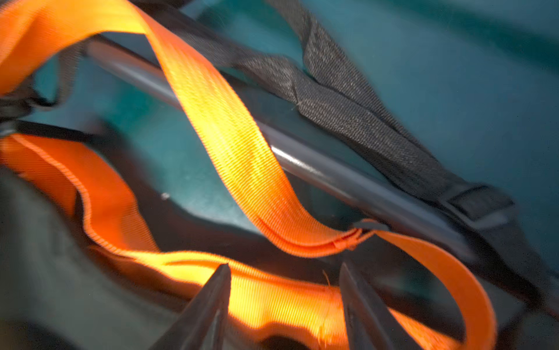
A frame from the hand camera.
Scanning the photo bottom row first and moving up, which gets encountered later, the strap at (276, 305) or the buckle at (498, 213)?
the buckle
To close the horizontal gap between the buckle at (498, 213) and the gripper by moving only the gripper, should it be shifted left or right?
right
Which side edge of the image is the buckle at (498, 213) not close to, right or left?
left
